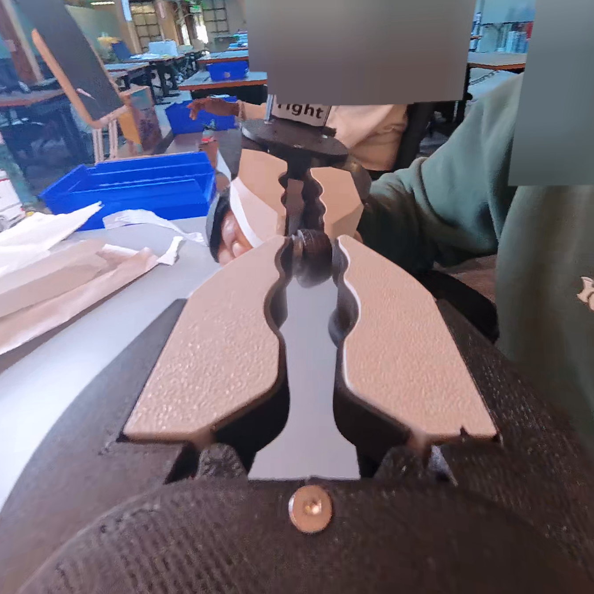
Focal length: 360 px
Q: How far from the surface at x=57, y=372 is the grey desk at x=40, y=410, in cm?
A: 4.6 cm
Q: In this picture, how far from the camera is the grey desk at x=40, y=410, in cm?
A: 36.8 cm
Q: Work out how far the surface at x=217, y=370 is from the surface at x=25, y=91. Use cm.
A: 391.8 cm
Q: Is the surface at x=497, y=299 farther from the camera than the surface at x=178, y=379? Answer yes or no.
A: yes
Q: Answer this for the image: the surface at x=344, y=377 closer to the camera than the surface at x=57, y=372? Answer yes or no.
A: yes
Q: What's the camera's distance to the surface at x=406, y=460, in cm?
A: 6.1 cm
Q: Can you measure the surface at x=178, y=379 to the surface at x=406, y=460, in cm?
A: 4.6 cm
